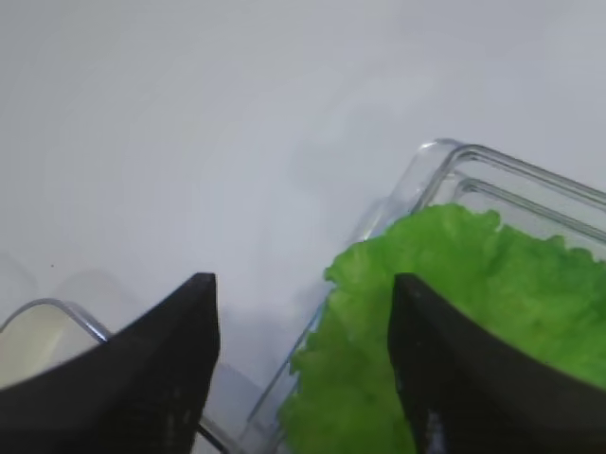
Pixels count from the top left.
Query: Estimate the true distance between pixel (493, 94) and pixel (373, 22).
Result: The real-world distance between pixel (493, 94) and pixel (373, 22) is approximately 87 mm.
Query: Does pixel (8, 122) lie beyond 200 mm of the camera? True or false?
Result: true
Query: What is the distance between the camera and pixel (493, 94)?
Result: Along the camera's viewing axis, pixel (493, 94) is 231 mm out.
